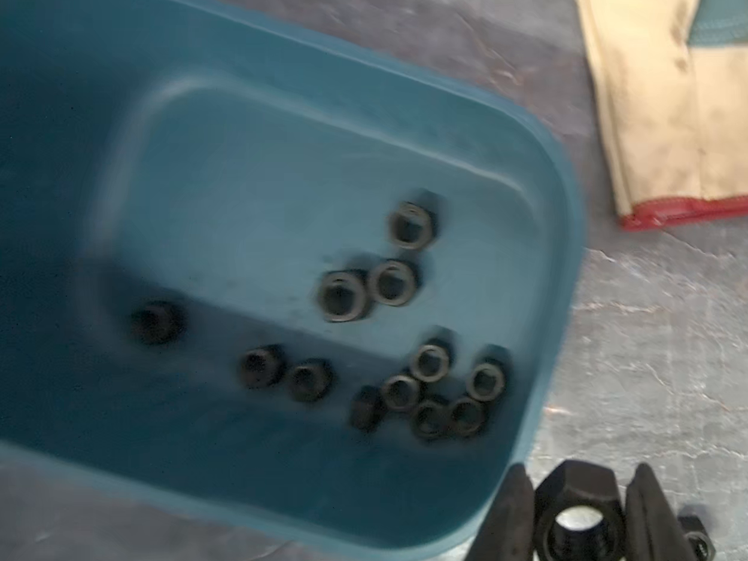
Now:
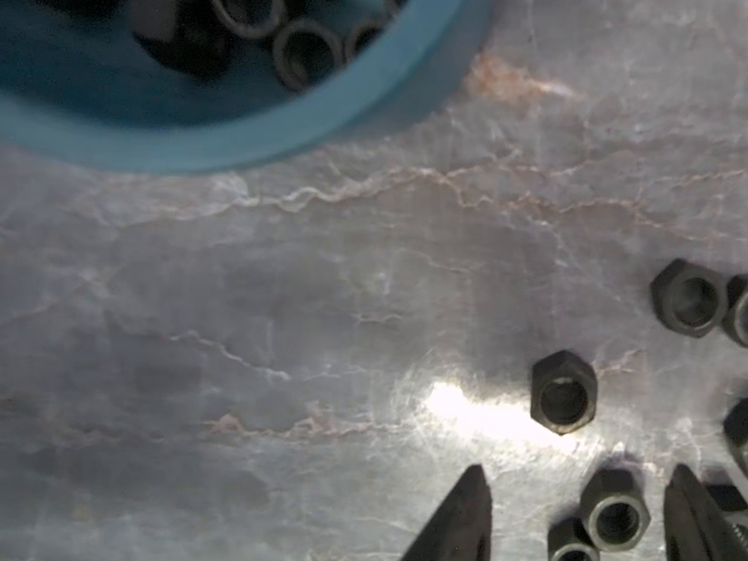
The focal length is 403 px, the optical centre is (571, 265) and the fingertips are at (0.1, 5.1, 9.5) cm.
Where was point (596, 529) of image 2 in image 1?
out of view
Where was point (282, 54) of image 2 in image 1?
[416, 418]
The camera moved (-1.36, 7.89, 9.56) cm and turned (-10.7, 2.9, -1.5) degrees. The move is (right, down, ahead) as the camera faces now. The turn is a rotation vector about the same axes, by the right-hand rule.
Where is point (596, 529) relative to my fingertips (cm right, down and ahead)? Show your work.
In image 1: out of view, so can't triangulate
Depth ≈ 13.3 cm
Right of the camera ≈ 0.8 cm
Down from the camera ≈ 8.2 cm
From the fingertips = (right, down, depth) − fingertips = (0.8, 8.2, 13.3) − (0.1, 5.1, 9.5) = (0.7, 3.1, 3.8) cm
If I closed now, would that point be between the fingertips? no
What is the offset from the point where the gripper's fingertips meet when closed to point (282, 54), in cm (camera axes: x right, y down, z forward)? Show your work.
In image 1: (416, 418)
Lens distortion: small, but non-square pixels can throw off triangulation
Depth ≈ 10.3 cm
Right of the camera ≈ -7.4 cm
Down from the camera ≈ -5.0 cm
From the fingertips = (right, down, depth) − fingertips = (-7.4, -5.0, 10.3) − (0.1, 5.1, 9.5) = (-7.5, -10.1, 0.8) cm
If I closed now, would that point be between the fingertips? no
